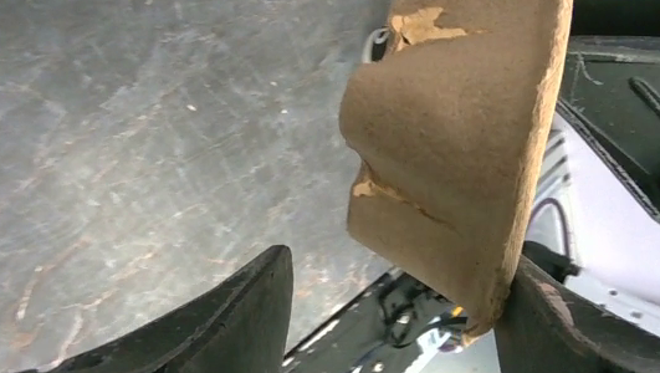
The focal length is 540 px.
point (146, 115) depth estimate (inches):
15.1
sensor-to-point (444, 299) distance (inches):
23.3
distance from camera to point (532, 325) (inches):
3.7
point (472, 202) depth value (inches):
4.4
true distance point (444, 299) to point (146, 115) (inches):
14.6
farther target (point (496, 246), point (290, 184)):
point (290, 184)
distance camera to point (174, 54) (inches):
15.4
